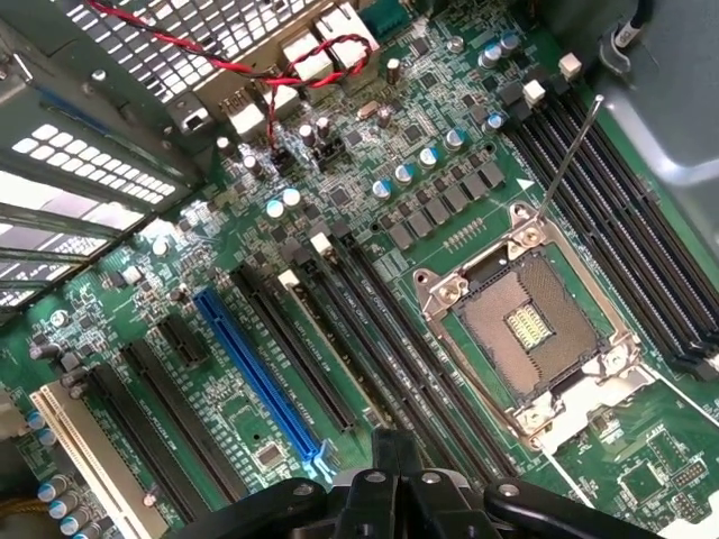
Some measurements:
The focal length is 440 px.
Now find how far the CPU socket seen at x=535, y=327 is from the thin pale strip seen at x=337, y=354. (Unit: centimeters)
roughly 9.4 centimeters
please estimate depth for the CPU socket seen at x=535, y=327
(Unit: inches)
roughly 8.2 inches
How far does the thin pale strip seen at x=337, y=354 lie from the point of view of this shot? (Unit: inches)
roughly 8.0 inches
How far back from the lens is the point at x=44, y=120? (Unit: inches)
roughly 4.5 inches
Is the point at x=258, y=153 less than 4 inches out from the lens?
no
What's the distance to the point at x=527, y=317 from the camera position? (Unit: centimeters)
roughly 20.9 centimeters
